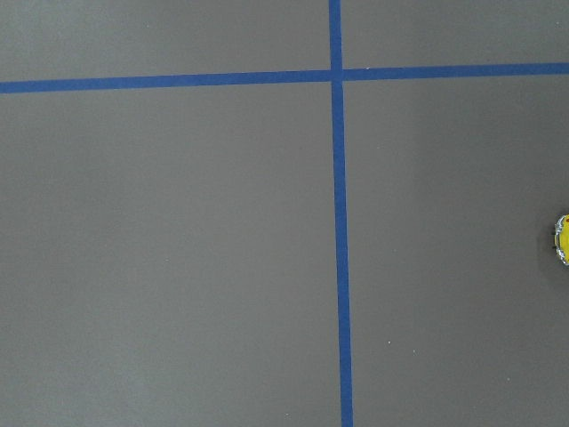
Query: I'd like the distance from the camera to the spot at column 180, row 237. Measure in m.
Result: 0.363
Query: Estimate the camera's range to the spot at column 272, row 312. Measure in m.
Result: 0.360
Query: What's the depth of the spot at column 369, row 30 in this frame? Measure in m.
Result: 0.354
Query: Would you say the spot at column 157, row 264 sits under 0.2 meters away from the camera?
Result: nope
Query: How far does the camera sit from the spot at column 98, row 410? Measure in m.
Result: 0.364
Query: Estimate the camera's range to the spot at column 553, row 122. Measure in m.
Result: 0.352
